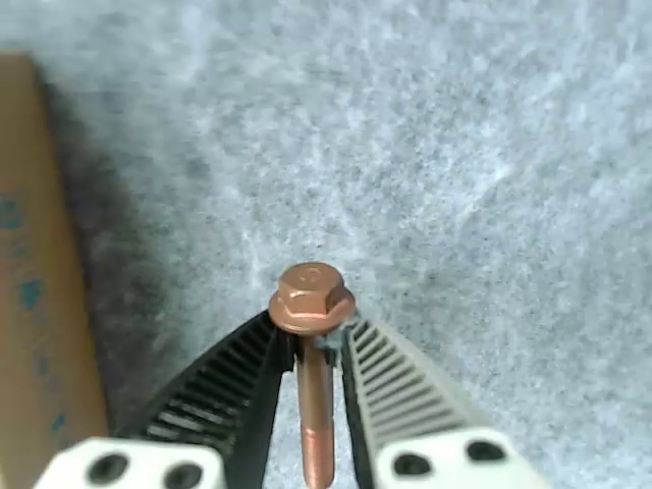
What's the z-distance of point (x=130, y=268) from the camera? 0.146 m
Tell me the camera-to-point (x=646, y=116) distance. 0.117 m
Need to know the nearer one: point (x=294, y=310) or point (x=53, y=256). Point (x=294, y=310)
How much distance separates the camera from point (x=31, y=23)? 0.116 m
